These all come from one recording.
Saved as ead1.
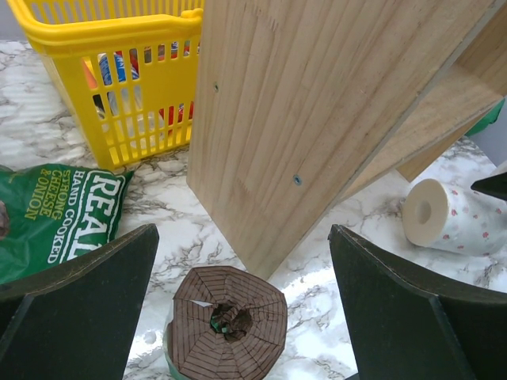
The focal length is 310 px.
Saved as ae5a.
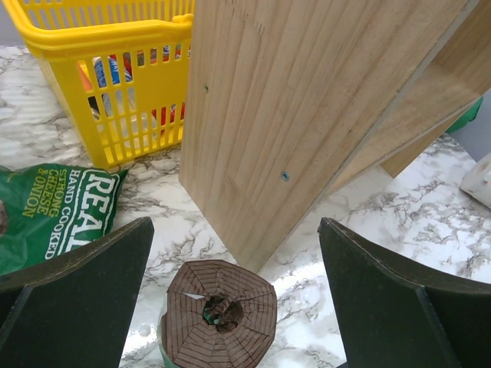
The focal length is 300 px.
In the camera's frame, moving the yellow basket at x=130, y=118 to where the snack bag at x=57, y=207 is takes 9.0 centimeters to the left, 11.8 centimeters down and 1.5 centimeters back.
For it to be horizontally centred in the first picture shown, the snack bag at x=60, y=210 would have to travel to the right.
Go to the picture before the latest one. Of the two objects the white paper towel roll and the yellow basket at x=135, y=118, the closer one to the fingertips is the yellow basket.
